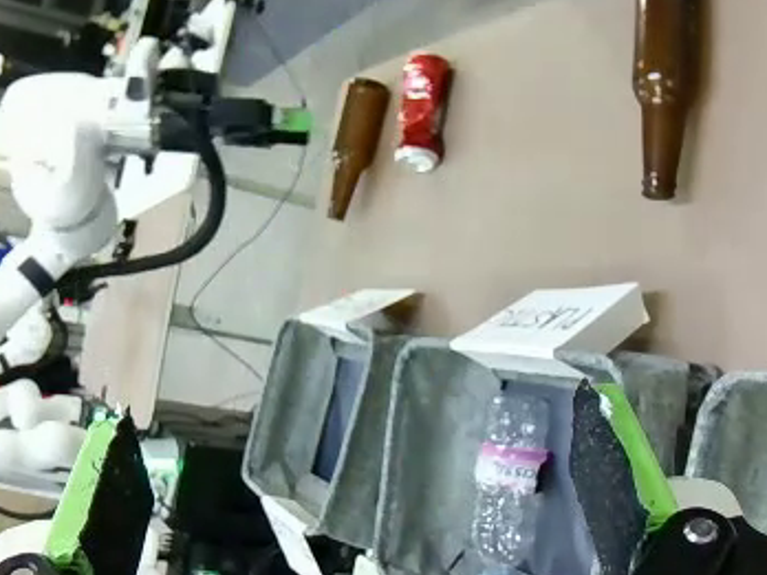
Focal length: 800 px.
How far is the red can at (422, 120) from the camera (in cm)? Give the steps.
Actual size ≈ 12.3 cm
Edges: (417, 170), (429, 54)
Size in pixels = √((429 − 417)² + (170 − 54)²) = 117 px
Depth = focal length × actual size ÷ size in pixels = 800 × 12.3 ÷ 117 = 84.1 cm
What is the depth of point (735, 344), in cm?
45.5
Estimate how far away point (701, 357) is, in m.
0.479
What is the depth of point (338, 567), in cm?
87.8
